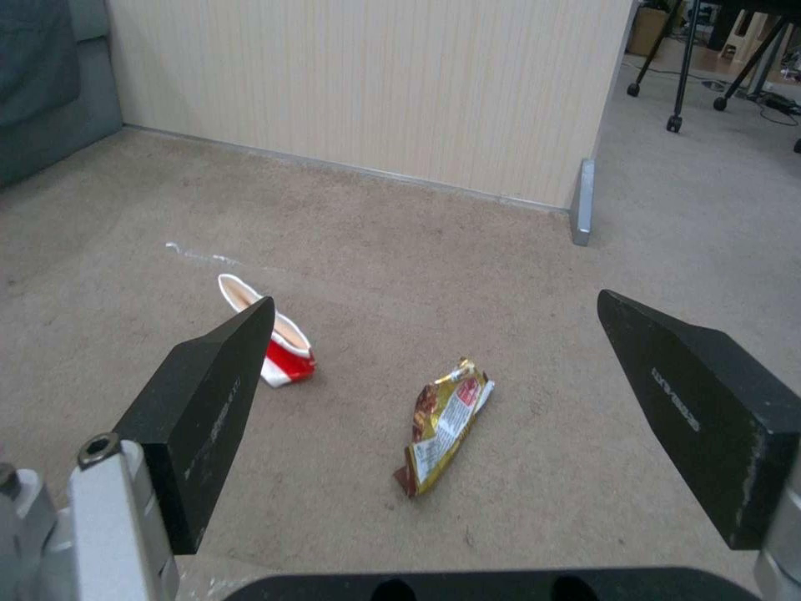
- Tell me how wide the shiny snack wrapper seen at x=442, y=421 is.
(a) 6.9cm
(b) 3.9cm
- (a)
